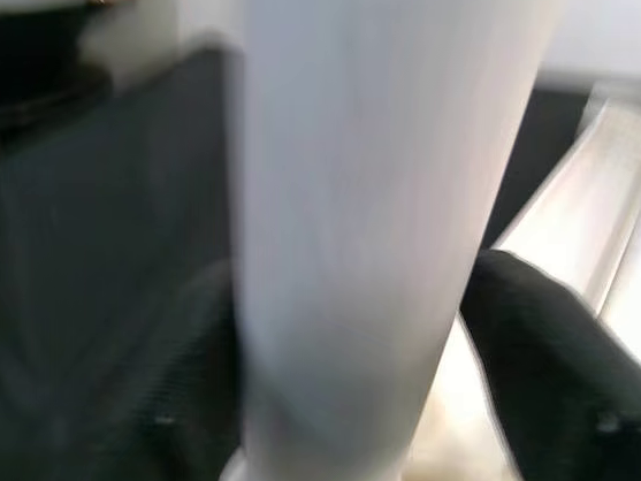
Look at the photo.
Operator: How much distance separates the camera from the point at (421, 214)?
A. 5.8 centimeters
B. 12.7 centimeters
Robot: A
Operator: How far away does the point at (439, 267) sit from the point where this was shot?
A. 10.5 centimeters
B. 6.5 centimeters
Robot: B
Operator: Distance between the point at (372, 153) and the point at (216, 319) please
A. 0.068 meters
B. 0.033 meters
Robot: B
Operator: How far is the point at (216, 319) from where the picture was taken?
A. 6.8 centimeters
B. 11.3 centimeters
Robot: A
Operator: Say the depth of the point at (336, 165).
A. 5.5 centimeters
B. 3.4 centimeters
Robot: A
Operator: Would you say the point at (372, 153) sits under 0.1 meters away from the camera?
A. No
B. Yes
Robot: B
